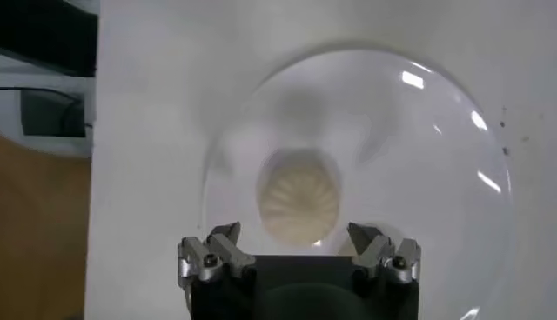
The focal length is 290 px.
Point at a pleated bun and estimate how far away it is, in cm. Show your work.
Position in the image: (299, 204)
Edge pixels: (298, 154), (298, 244)
Span in pixels = 244 − 154 = 90 px
Actual span ≈ 9.3 cm
Distance = focal length × actual span / span in pixels = 290 × 9.3 / 90 = 30.0 cm
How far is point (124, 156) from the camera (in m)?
0.287
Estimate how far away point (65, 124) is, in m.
0.791
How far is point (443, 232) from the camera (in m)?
0.296
